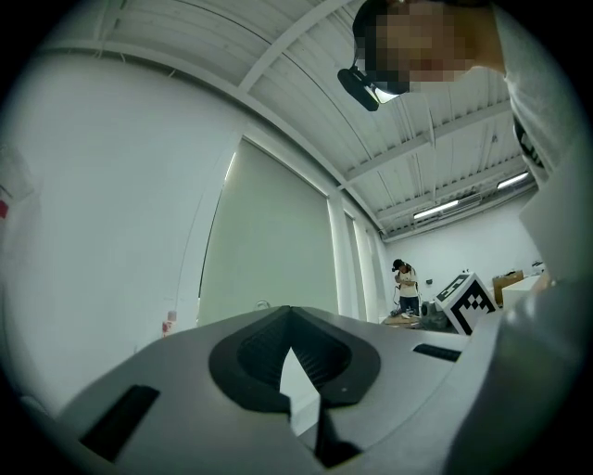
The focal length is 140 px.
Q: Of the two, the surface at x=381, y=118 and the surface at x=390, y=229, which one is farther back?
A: the surface at x=390, y=229
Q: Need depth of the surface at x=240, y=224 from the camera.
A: 0.99 m
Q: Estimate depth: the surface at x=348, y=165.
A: 2.01 m
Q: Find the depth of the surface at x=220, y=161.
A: 0.82 m
